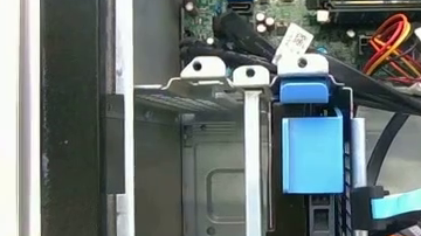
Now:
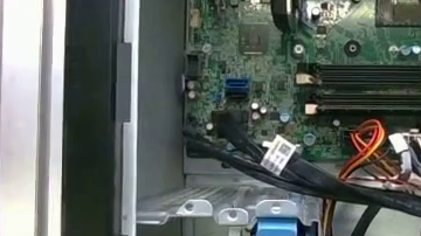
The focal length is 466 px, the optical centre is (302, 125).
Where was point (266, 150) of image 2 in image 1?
[277, 45]
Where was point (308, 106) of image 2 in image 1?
[319, 13]
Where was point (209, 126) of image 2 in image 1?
[210, 40]
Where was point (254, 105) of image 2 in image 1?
[259, 16]
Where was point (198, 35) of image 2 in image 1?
out of view
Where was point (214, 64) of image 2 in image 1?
out of view
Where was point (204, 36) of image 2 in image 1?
out of view
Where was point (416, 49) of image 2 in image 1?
out of view
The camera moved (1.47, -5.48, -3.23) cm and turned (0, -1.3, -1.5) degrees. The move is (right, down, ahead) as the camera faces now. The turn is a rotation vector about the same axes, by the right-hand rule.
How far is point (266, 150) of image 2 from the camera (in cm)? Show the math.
Same point in image 1: (277, 45)
Lens distortion: small
Corrected for the turn = (277, 45) rotated by (0, 1.3, 1.5) degrees = (290, 45)
Shift in y = 45 - 150 = -105 px
Pixels from centre = 45 - 125 = -80 px
Depth = (focal length * move down - pixels from centre * move ahead) / shift = (466 * (-5.48) - (-80) * (-3.23)) / (-105) = (-2553.68 - 258.4) / (-105) = -2812.08 / (-105) = 26.8 cm
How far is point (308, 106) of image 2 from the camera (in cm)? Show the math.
Same point in image 1: (319, 13)
Lens distortion: small
Corrected for the turn = (319, 13) rotated by (0, 1.3, 1.5) degrees = (333, 13)
Shift in y = 13 - 106 = -93 px
Pixels from centre = 13 - 125 = -112 px
Depth = (focal length * move down - pixels from centre * move ahead) / shift = (466 * (-5.48) - (-112) * (-3.23)) / (-93) = (-2553.68 - 361.76) / (-93) = -2915.44 / (-93) = 31.3 cm
